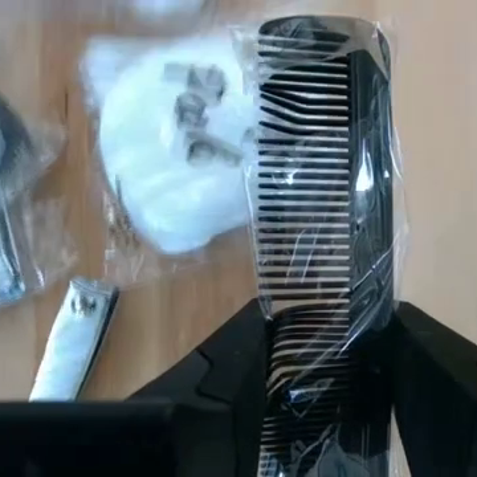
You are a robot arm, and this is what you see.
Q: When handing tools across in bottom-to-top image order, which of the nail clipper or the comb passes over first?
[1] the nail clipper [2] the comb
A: 1
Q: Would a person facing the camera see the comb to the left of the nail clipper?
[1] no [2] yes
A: 2
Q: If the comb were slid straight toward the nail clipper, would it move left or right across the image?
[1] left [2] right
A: 1
